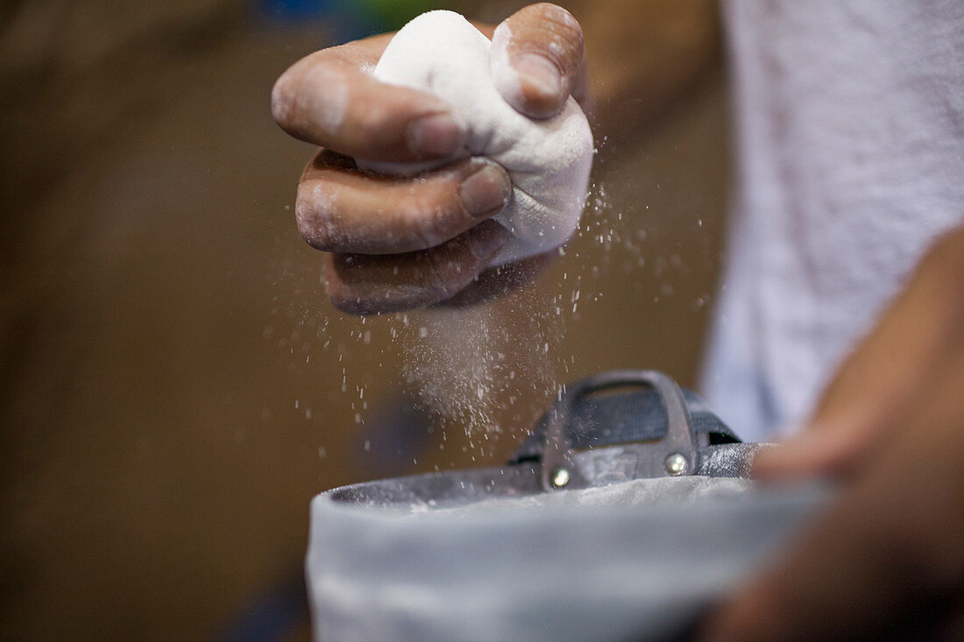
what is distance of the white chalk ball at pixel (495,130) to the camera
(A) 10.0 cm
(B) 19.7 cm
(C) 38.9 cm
(B)
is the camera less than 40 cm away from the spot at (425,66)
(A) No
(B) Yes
(B)
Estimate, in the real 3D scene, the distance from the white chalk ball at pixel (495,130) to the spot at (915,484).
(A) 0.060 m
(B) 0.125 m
(B)
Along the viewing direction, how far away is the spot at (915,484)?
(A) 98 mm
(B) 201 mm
(A)
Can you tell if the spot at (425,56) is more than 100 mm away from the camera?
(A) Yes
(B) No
(A)
